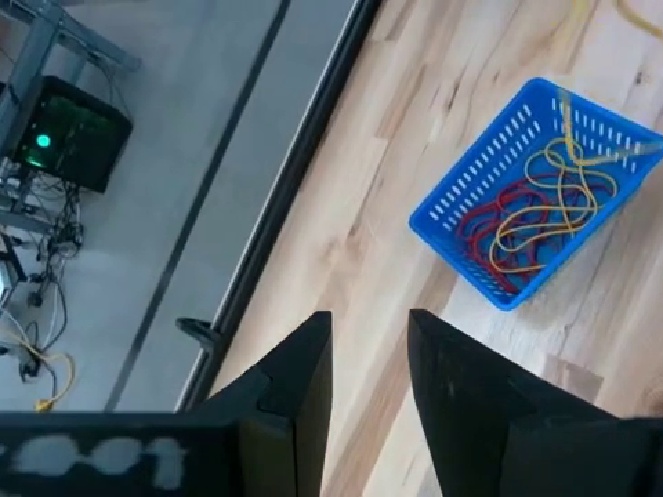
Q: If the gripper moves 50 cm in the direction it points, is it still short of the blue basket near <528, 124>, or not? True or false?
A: False
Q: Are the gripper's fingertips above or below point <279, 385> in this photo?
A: Above
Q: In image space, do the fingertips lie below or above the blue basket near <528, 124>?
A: Below
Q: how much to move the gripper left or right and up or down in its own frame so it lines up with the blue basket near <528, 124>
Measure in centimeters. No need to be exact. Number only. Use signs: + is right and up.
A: +15, +3
